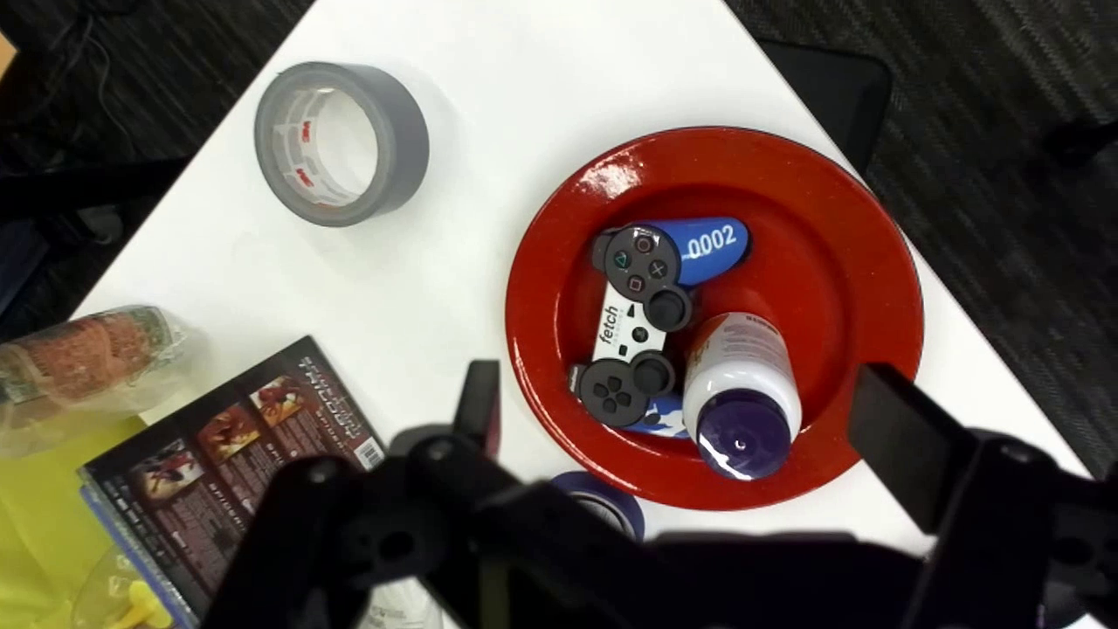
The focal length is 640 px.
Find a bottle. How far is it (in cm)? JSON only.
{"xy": [743, 413], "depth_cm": 33.2}
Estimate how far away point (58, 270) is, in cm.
148.5
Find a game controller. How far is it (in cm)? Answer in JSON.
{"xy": [658, 256], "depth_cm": 38.6}
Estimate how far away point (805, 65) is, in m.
1.06
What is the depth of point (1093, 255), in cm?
108.4
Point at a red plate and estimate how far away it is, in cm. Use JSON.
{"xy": [824, 280], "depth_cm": 41.2}
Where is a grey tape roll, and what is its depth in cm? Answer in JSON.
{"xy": [335, 195], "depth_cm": 45.3}
